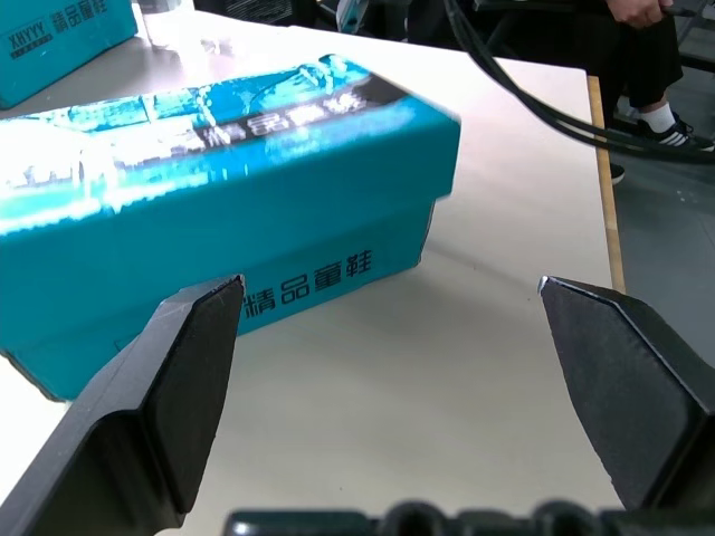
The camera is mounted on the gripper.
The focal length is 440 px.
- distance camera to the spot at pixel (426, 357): 0.213 m
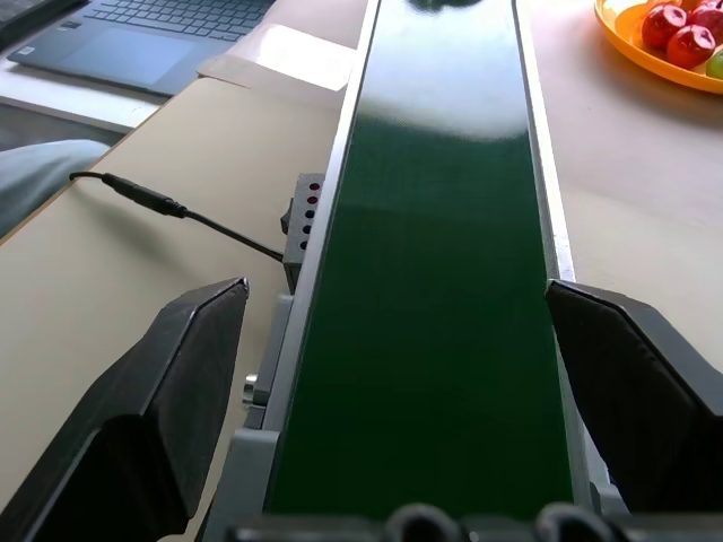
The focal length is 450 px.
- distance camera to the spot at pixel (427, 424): 0.120 m
